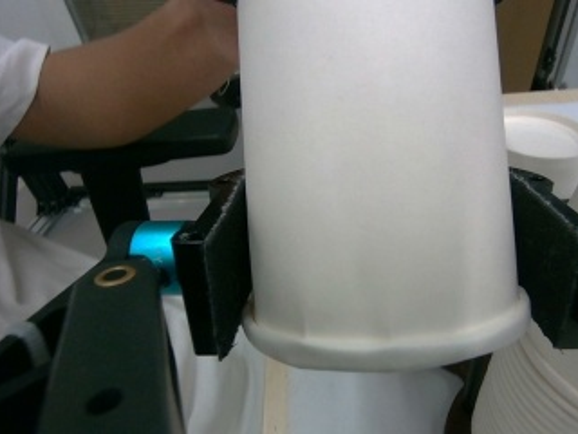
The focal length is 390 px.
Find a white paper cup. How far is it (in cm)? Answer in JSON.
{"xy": [372, 172], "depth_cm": 7.5}
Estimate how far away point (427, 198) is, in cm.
7.6
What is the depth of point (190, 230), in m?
0.079
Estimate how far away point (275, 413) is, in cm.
23.4
